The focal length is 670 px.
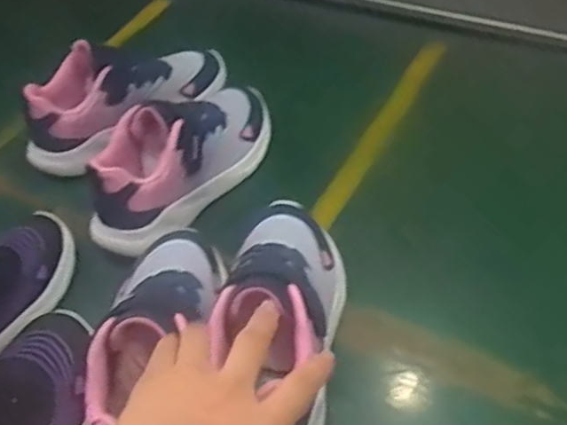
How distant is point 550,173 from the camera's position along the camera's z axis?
2.362ft

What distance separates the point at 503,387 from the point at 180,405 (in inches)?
9.94

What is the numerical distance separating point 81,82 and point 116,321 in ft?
1.014

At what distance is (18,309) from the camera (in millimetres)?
509

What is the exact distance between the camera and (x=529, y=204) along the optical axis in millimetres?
730

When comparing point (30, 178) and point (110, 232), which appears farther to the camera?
point (30, 178)

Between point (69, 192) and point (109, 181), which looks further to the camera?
point (69, 192)

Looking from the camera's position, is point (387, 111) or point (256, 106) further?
point (387, 111)

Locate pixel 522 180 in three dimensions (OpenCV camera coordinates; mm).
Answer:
(258, -35, 725)

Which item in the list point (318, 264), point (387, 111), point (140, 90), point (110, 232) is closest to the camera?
point (318, 264)

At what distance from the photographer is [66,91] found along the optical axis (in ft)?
2.132

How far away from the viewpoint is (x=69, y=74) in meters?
0.643

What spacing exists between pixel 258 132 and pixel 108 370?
11.14 inches

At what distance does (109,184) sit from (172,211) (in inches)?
2.40

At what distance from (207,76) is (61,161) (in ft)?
0.553

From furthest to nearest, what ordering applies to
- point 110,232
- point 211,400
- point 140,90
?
point 140,90 > point 110,232 > point 211,400

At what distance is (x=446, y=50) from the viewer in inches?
29.08

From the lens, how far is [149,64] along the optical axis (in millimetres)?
653

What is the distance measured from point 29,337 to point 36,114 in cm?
22.2

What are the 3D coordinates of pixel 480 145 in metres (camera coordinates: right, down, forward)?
(0.211, -0.072, 0.718)

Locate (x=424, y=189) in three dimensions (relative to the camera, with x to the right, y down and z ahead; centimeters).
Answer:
(15.1, -2.5, 71.7)

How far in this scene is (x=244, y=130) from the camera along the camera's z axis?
62.0cm

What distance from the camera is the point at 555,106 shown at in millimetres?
719
